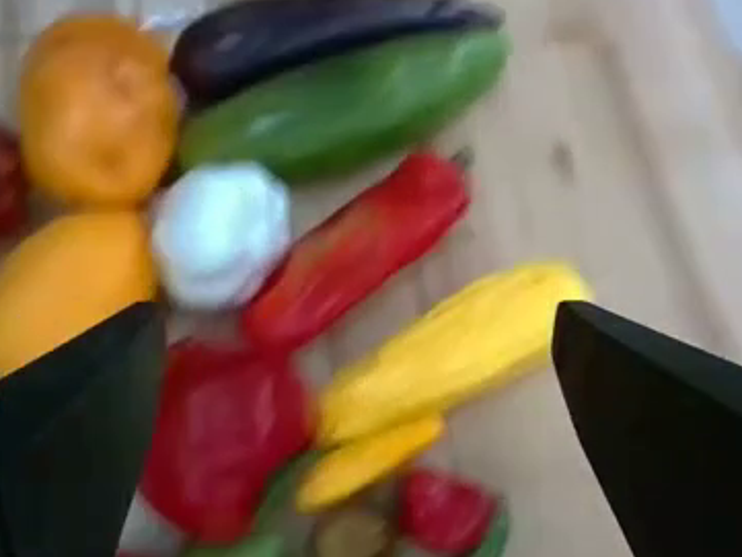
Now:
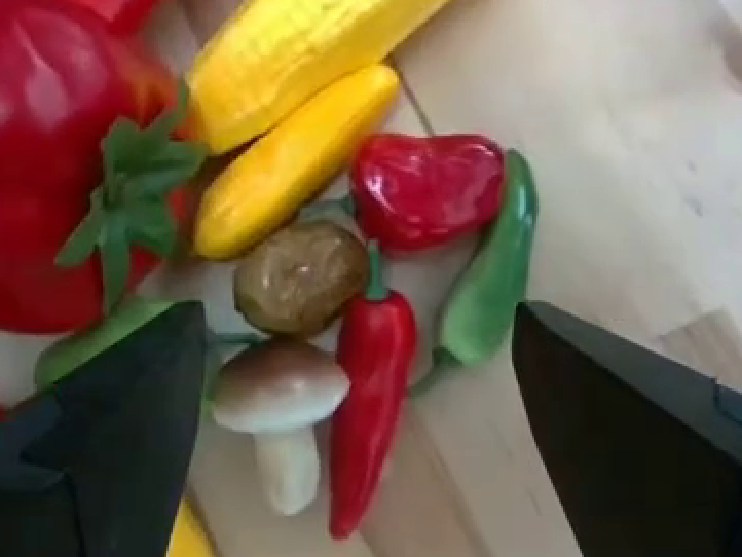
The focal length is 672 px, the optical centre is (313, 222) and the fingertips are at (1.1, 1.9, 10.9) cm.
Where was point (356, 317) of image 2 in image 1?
out of view
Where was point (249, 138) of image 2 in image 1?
[345, 441]
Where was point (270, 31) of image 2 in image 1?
[383, 387]
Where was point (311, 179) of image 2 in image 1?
[376, 480]
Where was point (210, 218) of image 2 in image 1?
[308, 486]
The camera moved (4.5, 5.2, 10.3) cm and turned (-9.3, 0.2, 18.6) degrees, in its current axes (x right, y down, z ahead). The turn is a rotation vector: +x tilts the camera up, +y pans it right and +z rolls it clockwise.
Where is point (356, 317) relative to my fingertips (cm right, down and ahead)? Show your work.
In image 1: out of view, so can't triangulate
Depth by eye ≈ 14.7 cm
Right of the camera = (x − centre x) × depth ÷ focal length = (356 − 313) × 14.7 ÷ 672 = 0.9 cm
Down from the camera = (y − centre y) × depth ÷ focal length = (317 − 222) × 14.7 ÷ 672 = 2.1 cm
From the fingertips = (right, down, depth) − fingertips = (0.9, 2.1, 14.7) − (1.1, 1.9, 10.9) = (-0.2, 0.2, 3.8) cm
Between the fingers? no
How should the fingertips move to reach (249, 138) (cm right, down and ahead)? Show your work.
In image 1: (345, 441)
Lens distortion: small
Corrected for the turn = (345, 441) rotated by (9.3, -0.2, -18.6) degrees = (390, 307)
Disparity in y = 307 − 138 = 169 px
Pixels from centre = 307 − 222 = 85 px
Depth = (focal length × move down − pixels from centre × move ahead) ÷ disparity = (672 × 5.2 − 85 × 10.3) ÷ 169 = (3494.4 − 875.5) ÷ 169 = 2618.9 ÷ 169 = 15.5 cm
Right of the camera = (x − centre x) × depth ÷ focal length = (249 − 313) × 15.5 ÷ 672 = -1.5 cm
Down from the camera = (y − centre y) × depth ÷ focal length = (138 − 222) × 15.5 ÷ 672 = -1.9 cm
From the fingertips = (right, down, depth) − fingertips = (-1.5, -1.9, 15.5) − (1.1, 1.9, 10.9) = (-2.6, -3.8, 4.6) cm
Between the fingers? no
